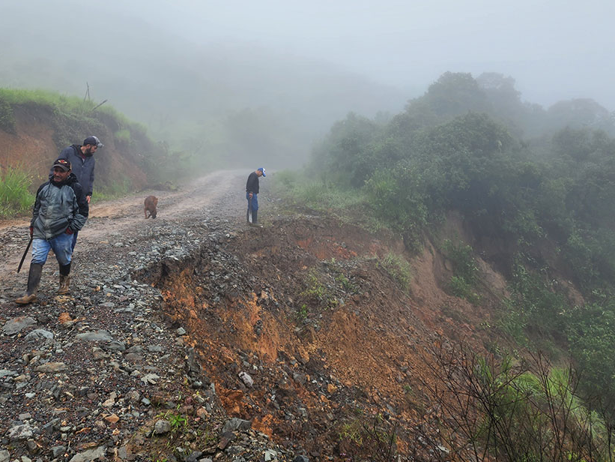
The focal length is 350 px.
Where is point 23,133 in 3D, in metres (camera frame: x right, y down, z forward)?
(-10.74, -3.67, 12.24)

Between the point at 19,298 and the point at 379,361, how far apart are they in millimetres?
6484

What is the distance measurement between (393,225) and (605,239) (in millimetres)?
9956

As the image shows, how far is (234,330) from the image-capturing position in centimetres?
578

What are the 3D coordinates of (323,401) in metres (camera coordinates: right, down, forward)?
(0.21, 2.69, 5.65)

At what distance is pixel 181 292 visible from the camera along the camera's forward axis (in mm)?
5738

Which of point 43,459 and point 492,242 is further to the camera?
point 492,242

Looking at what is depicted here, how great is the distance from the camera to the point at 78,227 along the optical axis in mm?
4189

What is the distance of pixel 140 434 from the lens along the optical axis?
258 cm

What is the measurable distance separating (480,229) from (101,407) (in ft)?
57.1

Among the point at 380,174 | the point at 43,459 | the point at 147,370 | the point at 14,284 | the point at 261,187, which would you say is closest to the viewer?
the point at 43,459

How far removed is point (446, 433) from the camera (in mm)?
5993

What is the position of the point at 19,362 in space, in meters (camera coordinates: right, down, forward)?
(-2.67, 1.22, 3.00)

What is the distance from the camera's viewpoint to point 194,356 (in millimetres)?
3992

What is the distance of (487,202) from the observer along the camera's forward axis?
55.8 feet

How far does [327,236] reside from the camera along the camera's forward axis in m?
12.1

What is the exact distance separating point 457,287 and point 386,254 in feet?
10.3

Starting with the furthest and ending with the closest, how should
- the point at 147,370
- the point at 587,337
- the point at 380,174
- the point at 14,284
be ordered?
the point at 380,174
the point at 587,337
the point at 14,284
the point at 147,370

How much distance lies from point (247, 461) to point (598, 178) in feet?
64.9

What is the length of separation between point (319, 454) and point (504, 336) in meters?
9.77

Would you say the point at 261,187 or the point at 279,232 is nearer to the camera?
the point at 279,232

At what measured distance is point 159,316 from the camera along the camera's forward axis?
4.46 meters

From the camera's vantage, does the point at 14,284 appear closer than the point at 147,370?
No
